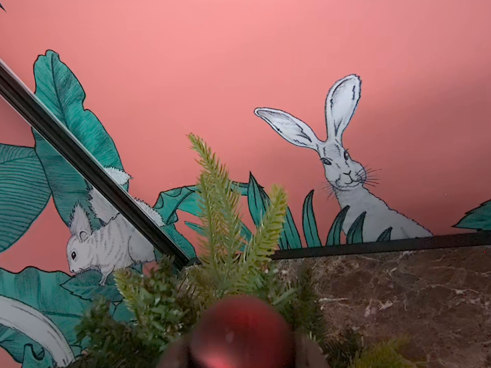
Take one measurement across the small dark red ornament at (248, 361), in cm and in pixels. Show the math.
Real size ≈ 2.5 cm
Edge pixels: (190, 361), (294, 361)
Apparent size = 294 − 190 = 104 px
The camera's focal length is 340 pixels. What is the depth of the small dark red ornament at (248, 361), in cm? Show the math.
Distance from the camera = focal length × real size / apparent size = 340 × 2.5 / 104 = 8.2 cm
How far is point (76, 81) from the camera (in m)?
0.643
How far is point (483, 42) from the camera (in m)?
0.357
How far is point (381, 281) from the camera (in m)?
0.525
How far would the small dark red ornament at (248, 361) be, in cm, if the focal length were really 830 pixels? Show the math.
Distance from the camera = focal length × real size / apparent size = 830 × 2.5 / 104 = 20.0 cm
